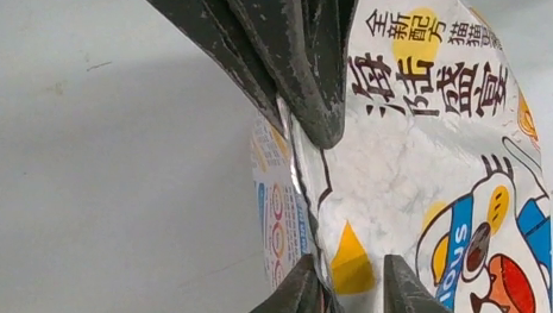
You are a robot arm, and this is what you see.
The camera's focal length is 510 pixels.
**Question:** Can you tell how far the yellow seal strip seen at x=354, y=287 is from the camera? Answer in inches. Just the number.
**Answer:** 5.8

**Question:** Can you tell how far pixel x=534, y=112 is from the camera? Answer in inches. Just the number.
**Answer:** 14.2

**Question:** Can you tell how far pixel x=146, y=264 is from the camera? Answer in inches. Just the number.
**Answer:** 18.5

